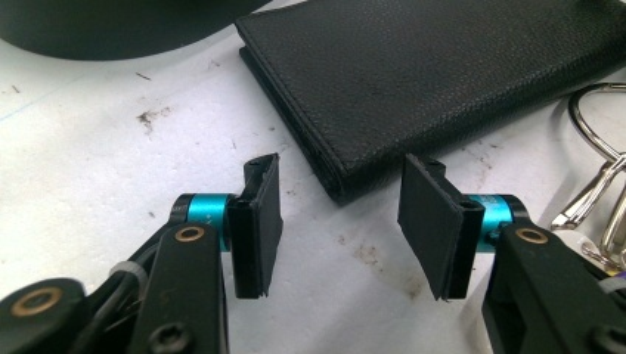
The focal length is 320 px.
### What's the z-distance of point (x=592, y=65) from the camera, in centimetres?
About 12.9 centimetres.

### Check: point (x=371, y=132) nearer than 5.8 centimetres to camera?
No.

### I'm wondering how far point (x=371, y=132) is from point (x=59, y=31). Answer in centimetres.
About 13.5 centimetres.

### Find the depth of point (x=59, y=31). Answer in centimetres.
About 13.2 centimetres.

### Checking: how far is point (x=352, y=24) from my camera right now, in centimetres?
About 13.9 centimetres.

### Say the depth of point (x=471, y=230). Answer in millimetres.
About 67 millimetres.

